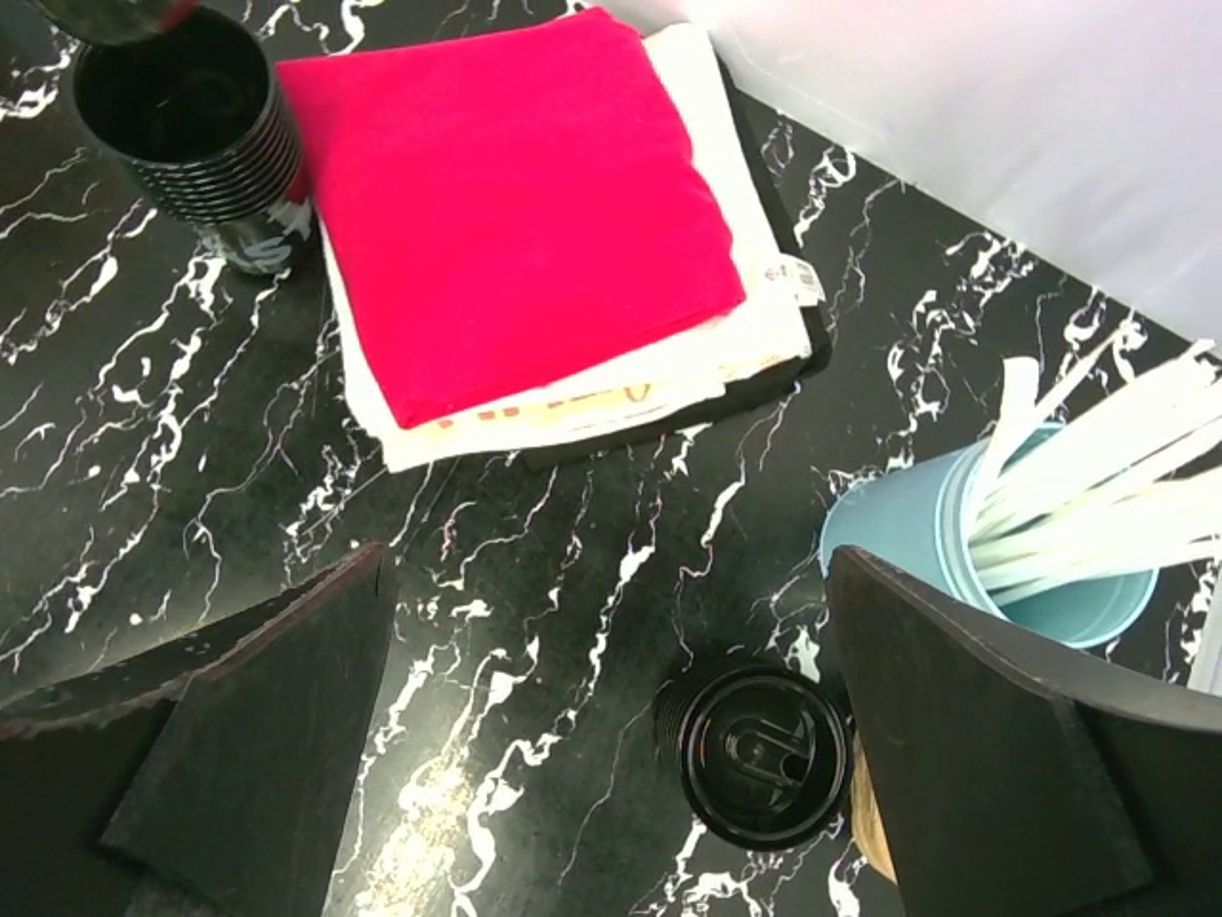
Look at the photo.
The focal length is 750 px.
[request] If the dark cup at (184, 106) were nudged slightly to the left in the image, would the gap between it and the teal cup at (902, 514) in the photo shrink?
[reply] no
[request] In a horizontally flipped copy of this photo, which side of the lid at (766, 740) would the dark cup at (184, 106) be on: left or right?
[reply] right
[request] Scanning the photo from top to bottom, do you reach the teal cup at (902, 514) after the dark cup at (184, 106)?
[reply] yes
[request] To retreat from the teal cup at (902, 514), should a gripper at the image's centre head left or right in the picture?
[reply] left
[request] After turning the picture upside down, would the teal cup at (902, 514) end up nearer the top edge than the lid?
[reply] no
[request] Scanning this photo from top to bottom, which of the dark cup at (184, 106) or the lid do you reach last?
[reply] the lid
